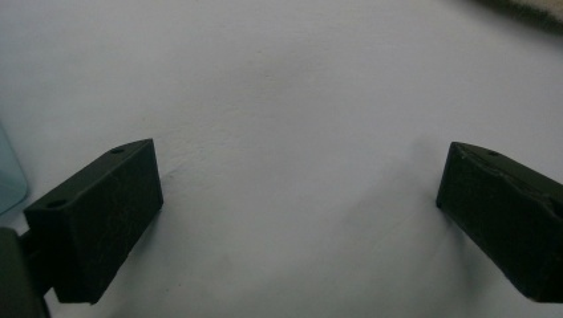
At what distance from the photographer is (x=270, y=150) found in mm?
105

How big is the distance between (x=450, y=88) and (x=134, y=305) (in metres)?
0.139

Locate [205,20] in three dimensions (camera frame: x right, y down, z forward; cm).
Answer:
(-3.4, -6.4, 13.2)

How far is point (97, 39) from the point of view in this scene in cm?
12.5

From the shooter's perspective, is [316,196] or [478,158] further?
[316,196]

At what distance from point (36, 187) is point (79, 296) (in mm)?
59

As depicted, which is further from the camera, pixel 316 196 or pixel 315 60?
pixel 315 60

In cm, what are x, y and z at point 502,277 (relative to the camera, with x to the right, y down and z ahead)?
(6.9, 3.7, 8.9)

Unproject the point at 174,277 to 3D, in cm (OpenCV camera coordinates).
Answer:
(-3.2, 3.6, 8.6)

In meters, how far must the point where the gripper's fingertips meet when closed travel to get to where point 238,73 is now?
0.051

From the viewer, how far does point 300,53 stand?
124mm

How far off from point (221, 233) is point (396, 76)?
0.309ft

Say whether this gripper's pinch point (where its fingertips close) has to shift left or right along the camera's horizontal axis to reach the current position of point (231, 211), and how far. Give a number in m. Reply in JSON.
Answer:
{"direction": "left", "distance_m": 0.027}

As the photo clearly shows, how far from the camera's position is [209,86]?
116mm

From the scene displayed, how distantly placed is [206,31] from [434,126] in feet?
0.344

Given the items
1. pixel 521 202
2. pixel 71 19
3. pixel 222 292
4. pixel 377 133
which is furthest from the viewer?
pixel 71 19

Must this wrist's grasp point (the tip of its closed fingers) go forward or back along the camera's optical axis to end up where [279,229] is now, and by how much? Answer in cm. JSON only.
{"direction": "back", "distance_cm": 2.0}

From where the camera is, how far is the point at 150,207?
80 millimetres

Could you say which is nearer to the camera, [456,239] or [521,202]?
[521,202]

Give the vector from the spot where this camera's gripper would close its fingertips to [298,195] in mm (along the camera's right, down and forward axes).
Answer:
(-5, 6, -15)

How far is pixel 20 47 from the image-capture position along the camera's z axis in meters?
0.123

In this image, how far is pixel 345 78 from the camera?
11.9 cm

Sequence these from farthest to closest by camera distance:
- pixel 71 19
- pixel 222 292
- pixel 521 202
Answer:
pixel 71 19 → pixel 222 292 → pixel 521 202

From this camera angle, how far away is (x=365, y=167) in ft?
0.337

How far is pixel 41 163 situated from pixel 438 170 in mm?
141

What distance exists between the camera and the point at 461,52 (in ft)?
0.416

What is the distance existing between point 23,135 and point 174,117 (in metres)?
0.055
